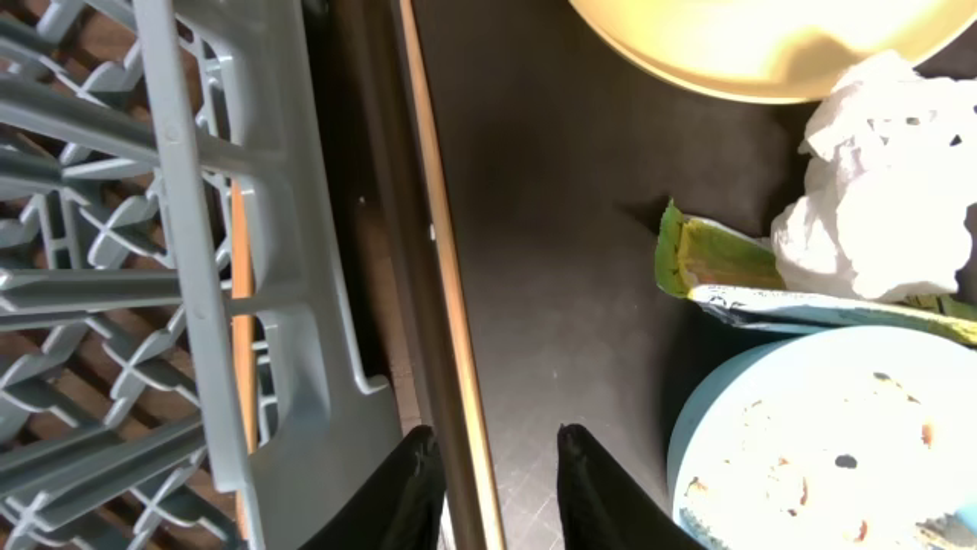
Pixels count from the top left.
Input: Is the gap between the fingertips and the chopstick located at [444, 275] smaller than 23 centimetres? Return a boolean.
Output: true
